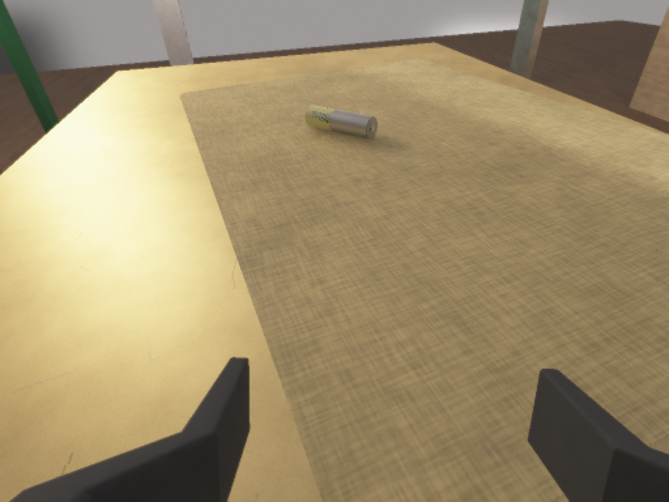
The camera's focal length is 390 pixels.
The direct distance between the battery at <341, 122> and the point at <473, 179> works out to 4.9 in.
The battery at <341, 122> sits 12.9 in from the camera.
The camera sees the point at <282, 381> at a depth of 5.6 in.
